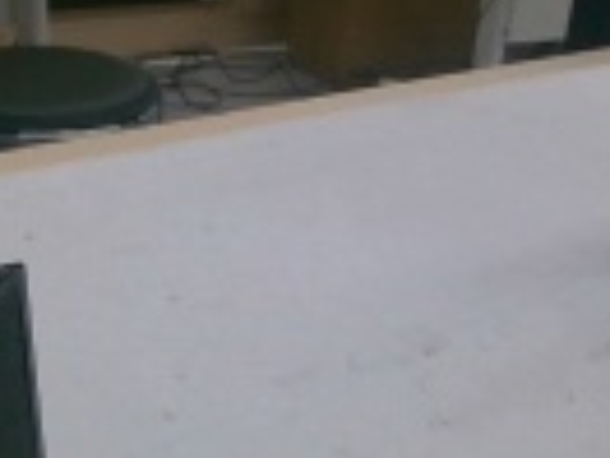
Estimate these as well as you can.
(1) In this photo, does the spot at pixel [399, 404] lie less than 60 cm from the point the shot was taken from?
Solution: yes
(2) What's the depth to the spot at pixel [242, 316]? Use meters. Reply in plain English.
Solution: The distance between the lens and the spot at pixel [242, 316] is 0.352 m.
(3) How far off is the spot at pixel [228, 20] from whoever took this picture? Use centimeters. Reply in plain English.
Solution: The spot at pixel [228, 20] sits 308.4 cm from the camera.
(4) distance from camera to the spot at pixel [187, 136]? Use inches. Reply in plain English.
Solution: Seen from the camera, the spot at pixel [187, 136] lies at a depth of 20.2 in.
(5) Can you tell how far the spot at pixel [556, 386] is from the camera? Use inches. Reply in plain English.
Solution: The spot at pixel [556, 386] sits 12.7 in from the camera.
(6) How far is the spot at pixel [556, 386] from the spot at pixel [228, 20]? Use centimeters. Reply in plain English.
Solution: The distance of the spot at pixel [556, 386] from the spot at pixel [228, 20] is about 285.7 cm.
